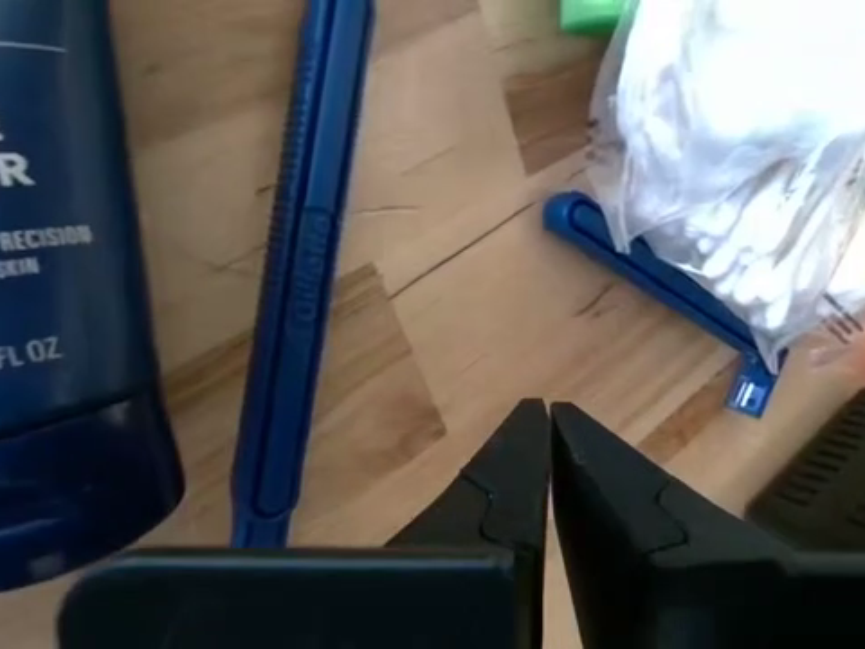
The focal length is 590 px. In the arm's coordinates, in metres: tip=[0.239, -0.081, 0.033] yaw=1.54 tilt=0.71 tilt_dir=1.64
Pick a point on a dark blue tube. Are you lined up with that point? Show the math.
Dark blue tube: pixel (17, 271)
Spot straight below the gripper: (432, 379)
Gap right in the image ≈ -0.071 m
Gap up in the image ≈ 0.037 m
Image right, in the arm's axes = (cos(yaw), sin(yaw)) = (cos(1.54), sin(1.54)) = (0.031, 1.000)
Image up, in the arm's axes = (-sin(yaw), cos(yaw)) = (-1.000, 0.031)
Move = gap right × image right + gap up × image up = -0.071 × (0.031, 1.000) + 0.037 × (-1.000, 0.031) = (-0.039, -0.070) m
Target = tip + move = (0.239, -0.081) + (-0.039, -0.070) = (0.200, -0.151) m
Length of the move = √((-0.039)² + (-0.070)²) = 0.080 m
Lined up (within 0.02 m)? 0.080 ≥ 0.02, so no
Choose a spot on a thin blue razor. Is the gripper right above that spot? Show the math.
Thin blue razor: pixel (296, 271)
Spot straight below the gripper: (432, 379)
Gap right in the image ≈ -0.034 m
Gap up in the image ≈ 0.031 m
Image right, in the arm's axes = (cos(yaw), sin(yaw)) = (cos(1.54), sin(1.54)) = (0.031, 1.000)
Image up, in the arm's axes = (-sin(yaw), cos(yaw)) = (-1.000, 0.031)
Move = gap right × image right + gap up × image up = -0.034 × (0.031, 1.000) + 0.031 × (-1.000, 0.031) = (-0.032, -0.033) m
Target = tip + move = (0.239, -0.081) + (-0.032, -0.033) = (0.207, -0.114) m
Length of the move = √((-0.032)² + (-0.033)²) = 0.046 m
Lined up (within 0.02 m)? 0.046 ≥ 0.02, so no
